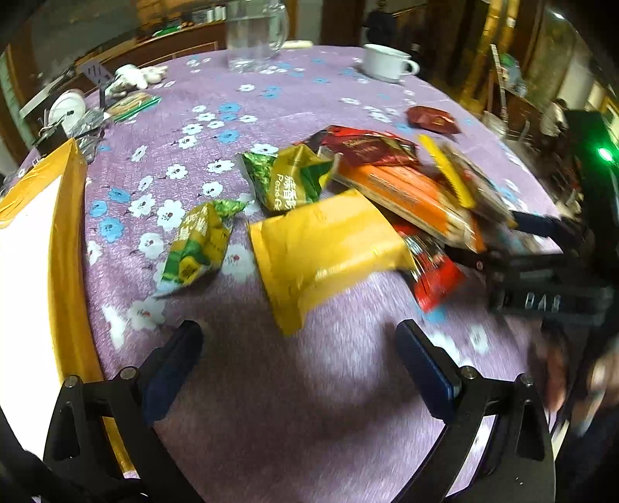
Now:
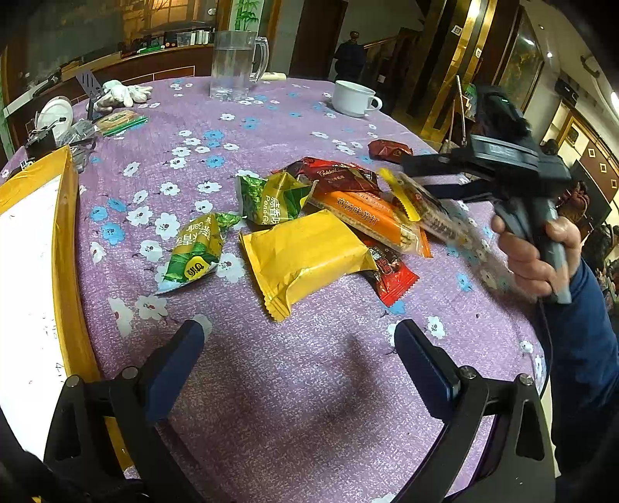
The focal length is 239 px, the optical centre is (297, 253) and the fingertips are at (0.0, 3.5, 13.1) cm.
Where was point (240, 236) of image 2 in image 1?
[248, 225]
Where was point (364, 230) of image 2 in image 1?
[402, 214]
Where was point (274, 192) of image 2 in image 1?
[288, 169]
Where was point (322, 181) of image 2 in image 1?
[348, 154]
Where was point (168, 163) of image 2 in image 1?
[177, 142]
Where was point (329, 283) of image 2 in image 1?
[356, 282]
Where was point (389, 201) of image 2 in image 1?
[432, 177]
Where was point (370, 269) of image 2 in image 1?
[407, 267]
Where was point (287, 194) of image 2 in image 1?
[304, 172]
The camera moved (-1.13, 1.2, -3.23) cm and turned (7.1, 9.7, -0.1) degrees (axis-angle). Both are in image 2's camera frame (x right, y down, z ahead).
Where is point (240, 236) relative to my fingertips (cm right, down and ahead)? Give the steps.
In image 1: (248, 225)
Lens distortion: small
Without the rotation = (248, 225) rotated by (-7.1, -9.7, 0.1) degrees = (204, 254)
Shift in x = 204 - 240 = -36 px
Pixels from centre = 204 - 297 = -93 px
Depth = (focal length * move right - pixels from centre * move ahead) / shift = (239 * (-1.13) - (-93) * (-3.23)) / (-36) = (-270.07 - 300.39) / (-36) = -570.46 / (-36) = 15.8 cm
Right of the camera = (x - centre x) * depth / focal length = (240 - 297) * 15.8 / 239 = -3.8 cm
Down from the camera = (y - centre y) * depth / focal length = (236 - 253) * 15.8 / 239 = -1.1 cm
From the fingertips = (right, down, depth) - fingertips = (-3.8, -1.1, 15.8) - (0.0, 3.5, 13.1) = (-3.8, -4.6, 2.7) cm
Would the fingertips close on that exact spot? no
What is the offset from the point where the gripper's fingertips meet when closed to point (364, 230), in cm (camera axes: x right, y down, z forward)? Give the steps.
In image 1: (402, 214)
Lens distortion: too large to triangulate
Depth by eye: about 18.0 cm
Right of the camera: about 5.2 cm
Down from the camera: about -1.8 cm
From the fingertips = (right, down, depth) - fingertips = (5.2, -1.8, 18.0) - (0.0, 3.5, 13.1) = (5.2, -5.3, 4.9) cm
Would the fingertips close on that exact spot? no
